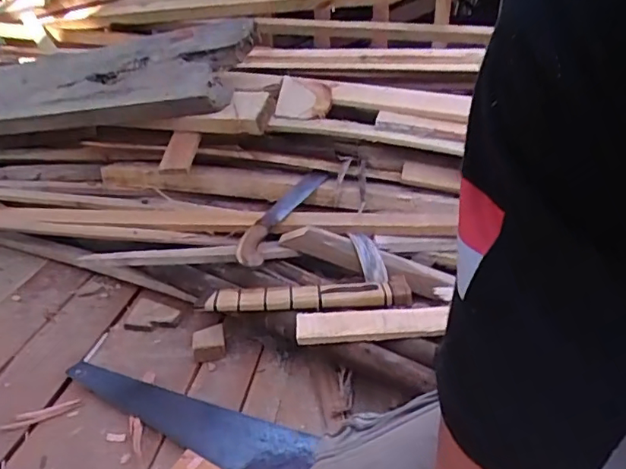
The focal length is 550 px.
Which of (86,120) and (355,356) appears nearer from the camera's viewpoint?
(355,356)

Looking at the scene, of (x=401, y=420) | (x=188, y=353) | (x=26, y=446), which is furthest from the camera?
(x=188, y=353)

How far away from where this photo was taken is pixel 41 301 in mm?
1033

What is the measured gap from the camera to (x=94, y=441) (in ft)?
2.466

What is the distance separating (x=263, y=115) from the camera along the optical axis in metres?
1.086

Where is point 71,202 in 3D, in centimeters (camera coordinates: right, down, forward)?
(-52.4, -7.0, 118.8)

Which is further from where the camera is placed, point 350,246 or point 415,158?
point 415,158

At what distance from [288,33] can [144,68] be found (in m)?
0.591

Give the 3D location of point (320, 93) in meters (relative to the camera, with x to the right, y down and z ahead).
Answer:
(0.016, -0.306, 1.193)

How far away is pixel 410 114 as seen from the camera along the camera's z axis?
44.71 inches

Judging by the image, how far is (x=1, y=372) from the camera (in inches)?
34.35

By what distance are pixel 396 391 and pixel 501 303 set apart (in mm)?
546

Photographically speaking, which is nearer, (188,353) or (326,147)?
(188,353)

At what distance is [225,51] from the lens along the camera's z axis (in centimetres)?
121.5

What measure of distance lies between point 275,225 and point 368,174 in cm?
25.5

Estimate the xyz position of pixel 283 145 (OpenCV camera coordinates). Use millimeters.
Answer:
(-63, -193, 1185)

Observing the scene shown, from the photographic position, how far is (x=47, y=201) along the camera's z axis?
1.177 meters

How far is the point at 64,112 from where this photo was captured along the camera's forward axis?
1.222 m

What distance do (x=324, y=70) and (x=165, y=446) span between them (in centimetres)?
90.7

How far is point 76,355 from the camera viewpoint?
0.920 metres

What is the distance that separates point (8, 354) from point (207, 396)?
0.366 m

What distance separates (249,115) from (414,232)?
0.403m

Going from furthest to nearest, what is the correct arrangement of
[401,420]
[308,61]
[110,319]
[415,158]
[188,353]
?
[308,61] → [415,158] → [110,319] → [188,353] → [401,420]
